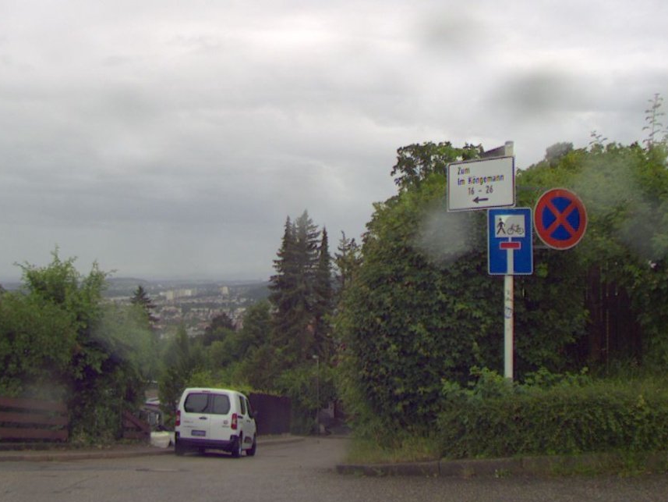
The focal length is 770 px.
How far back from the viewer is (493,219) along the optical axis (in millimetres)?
7867

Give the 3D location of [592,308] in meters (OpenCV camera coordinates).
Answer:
(3.01, 0.66, 9.75)

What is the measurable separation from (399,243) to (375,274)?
16.9 inches

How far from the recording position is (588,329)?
8587 mm

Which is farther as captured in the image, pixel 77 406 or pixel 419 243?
pixel 77 406

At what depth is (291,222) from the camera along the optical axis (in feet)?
230

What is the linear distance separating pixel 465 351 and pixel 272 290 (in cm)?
6040

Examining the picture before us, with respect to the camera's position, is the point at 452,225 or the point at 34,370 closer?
the point at 452,225

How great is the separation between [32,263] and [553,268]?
1466cm

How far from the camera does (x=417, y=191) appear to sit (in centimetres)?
994

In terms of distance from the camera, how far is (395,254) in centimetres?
884

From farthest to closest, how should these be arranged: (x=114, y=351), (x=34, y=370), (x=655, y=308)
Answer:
(x=114, y=351)
(x=34, y=370)
(x=655, y=308)

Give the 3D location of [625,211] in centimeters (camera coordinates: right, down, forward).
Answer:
(277, -36, 797)

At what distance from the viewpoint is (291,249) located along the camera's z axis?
222 feet

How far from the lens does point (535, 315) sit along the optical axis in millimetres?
8737

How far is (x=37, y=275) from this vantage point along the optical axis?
19020 millimetres

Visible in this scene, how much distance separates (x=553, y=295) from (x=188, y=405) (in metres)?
14.6

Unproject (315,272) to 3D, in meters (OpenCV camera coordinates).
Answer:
(-1.79, 1.78, 68.56)

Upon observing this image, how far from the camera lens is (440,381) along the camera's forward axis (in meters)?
8.21

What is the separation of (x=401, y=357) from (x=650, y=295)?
244 cm

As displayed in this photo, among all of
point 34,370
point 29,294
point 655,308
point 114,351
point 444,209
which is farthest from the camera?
point 114,351

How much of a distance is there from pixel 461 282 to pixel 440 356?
762mm

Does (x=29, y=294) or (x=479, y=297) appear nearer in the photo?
(x=479, y=297)
